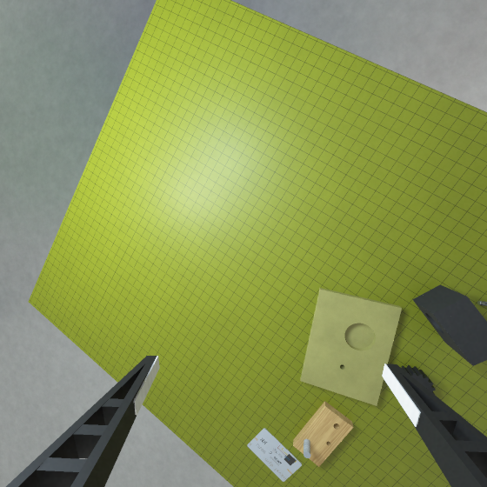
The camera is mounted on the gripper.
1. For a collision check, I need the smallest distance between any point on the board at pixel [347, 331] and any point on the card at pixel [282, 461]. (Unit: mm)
122 millimeters
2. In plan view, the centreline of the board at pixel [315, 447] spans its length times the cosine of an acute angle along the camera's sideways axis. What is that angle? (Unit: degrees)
58 deg
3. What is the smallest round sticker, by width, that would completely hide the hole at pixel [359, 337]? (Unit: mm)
44 millimeters
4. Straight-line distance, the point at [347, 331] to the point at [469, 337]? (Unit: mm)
144 millimeters
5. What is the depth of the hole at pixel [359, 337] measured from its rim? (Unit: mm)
8 millimeters
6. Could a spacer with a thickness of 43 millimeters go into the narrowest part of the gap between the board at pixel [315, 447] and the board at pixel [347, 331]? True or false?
false
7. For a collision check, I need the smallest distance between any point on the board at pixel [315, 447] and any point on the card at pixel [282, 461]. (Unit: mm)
23 millimeters
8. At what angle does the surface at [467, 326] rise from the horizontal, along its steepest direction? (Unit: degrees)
0 deg
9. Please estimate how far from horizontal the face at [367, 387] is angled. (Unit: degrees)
0 deg
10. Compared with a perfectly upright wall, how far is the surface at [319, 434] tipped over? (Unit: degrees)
90 deg
